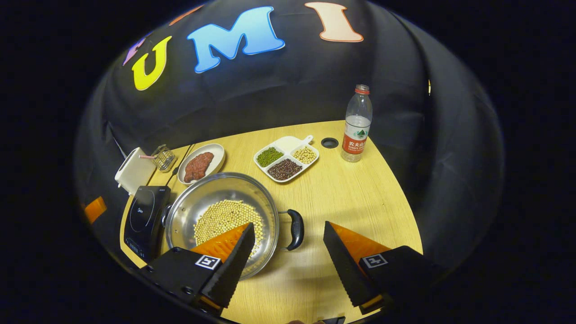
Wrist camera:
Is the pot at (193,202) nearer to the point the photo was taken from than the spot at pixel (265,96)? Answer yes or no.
Yes.
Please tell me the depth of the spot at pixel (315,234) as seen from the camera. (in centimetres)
About 25.2 centimetres.
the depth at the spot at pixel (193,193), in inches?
About 12.1 inches.
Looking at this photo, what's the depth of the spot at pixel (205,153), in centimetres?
About 49.1 centimetres.
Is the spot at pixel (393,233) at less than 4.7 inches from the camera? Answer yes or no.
No.
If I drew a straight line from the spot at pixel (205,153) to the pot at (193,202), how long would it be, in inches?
About 10.0 inches.
